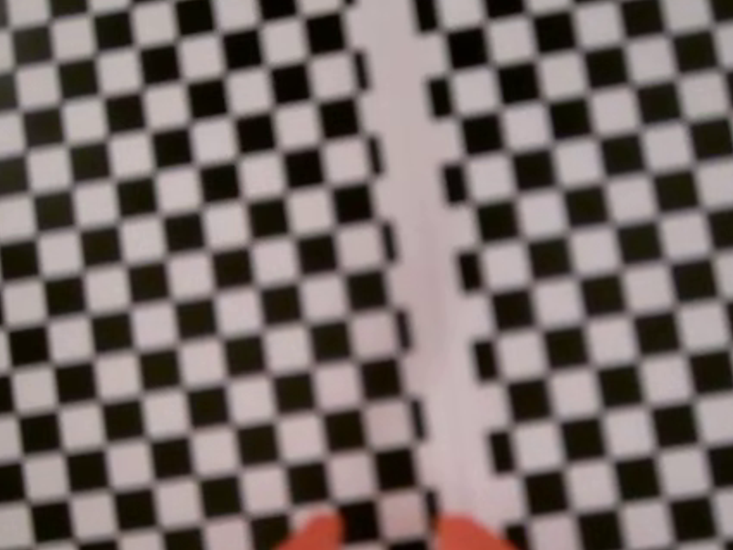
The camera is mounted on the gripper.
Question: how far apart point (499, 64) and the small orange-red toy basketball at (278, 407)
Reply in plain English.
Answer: I don't see the small orange-red toy basketball anywhere in the frame.

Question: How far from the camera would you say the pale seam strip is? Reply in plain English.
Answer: About 3.6 inches.

